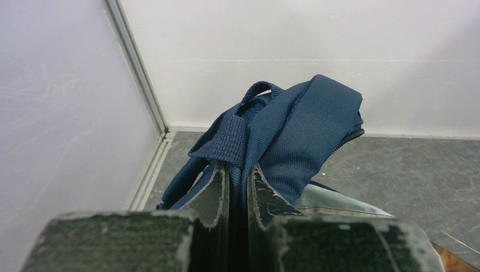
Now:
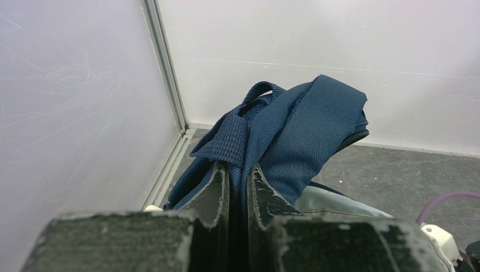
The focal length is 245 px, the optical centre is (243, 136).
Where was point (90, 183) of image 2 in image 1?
[62, 199]
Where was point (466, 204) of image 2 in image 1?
[445, 186]
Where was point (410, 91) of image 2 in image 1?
[386, 78]
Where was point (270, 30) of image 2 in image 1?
[240, 26]
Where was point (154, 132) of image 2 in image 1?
[131, 139]
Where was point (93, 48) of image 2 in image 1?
[51, 57]
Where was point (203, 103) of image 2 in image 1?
[181, 105]
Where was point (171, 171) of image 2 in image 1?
[152, 177]
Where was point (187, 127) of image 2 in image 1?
[167, 131]
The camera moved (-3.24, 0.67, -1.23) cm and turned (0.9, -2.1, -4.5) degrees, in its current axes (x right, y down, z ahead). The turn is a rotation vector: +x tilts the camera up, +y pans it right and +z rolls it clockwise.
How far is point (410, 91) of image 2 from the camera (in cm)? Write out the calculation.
In image 1: (386, 78)
Lens distortion: small
Corrected for the turn = (386, 78) rotated by (-0.9, 2.1, 4.5) degrees = (402, 93)
Disparity in x = 402 - 410 = -8 px, too small to triangulate
Depth ~ 64.1 cm
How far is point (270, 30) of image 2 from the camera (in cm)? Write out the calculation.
In image 1: (240, 26)
Lens distortion: small
Corrected for the turn = (240, 26) rotated by (-0.9, 2.1, 4.5) degrees = (257, 31)
Disparity in x = 257 - 270 = -13 px
Pixels from centre = 257 - 243 = 14 px
Depth = (focal length * move right - pixels from centre * move ahead) / disparity = (245 * (-3.24) - 14 * (-1.23)) / (-13) = (-793.8 - (-17.22)) / (-13) = -776.58 / (-13) = 59.7 cm
